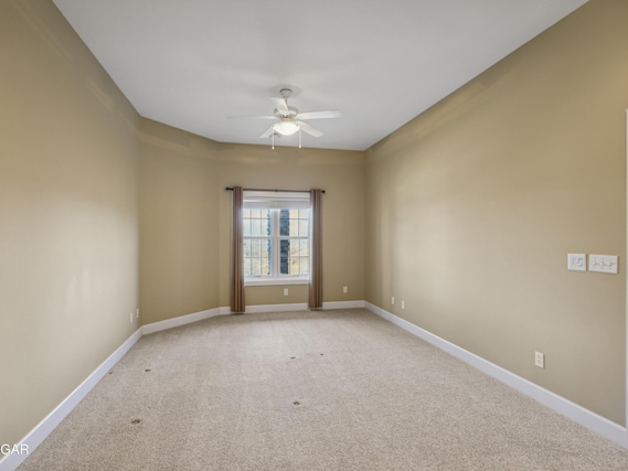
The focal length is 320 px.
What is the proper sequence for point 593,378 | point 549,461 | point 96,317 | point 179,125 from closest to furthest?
point 549,461 → point 593,378 → point 96,317 → point 179,125

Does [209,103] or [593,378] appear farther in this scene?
[209,103]

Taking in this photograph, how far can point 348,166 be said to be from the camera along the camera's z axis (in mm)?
6070

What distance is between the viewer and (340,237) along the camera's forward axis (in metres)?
6.01

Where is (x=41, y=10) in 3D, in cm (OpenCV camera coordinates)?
(-184, -152, 205)

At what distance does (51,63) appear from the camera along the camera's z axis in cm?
218

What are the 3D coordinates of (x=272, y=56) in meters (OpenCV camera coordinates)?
(-0.39, -1.63, 2.88)

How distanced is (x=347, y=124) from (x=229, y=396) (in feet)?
12.4

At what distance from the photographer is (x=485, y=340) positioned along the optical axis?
3.28 meters

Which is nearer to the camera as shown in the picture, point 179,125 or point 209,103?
point 209,103

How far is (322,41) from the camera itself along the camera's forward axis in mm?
2680

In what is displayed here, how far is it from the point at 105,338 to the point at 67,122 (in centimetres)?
205

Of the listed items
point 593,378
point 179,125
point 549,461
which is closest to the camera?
point 549,461

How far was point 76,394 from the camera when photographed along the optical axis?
249 cm

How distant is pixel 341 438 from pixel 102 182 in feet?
10.2

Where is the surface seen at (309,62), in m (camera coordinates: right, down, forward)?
(-0.05, -1.64, 2.99)

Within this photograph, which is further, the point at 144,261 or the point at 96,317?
the point at 144,261

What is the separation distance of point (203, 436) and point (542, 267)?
115 inches

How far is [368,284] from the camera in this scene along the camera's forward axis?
601cm

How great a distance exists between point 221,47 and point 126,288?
9.39 ft

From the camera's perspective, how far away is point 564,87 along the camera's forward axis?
250cm

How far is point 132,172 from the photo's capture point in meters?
3.95

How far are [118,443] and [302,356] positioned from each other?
6.49ft
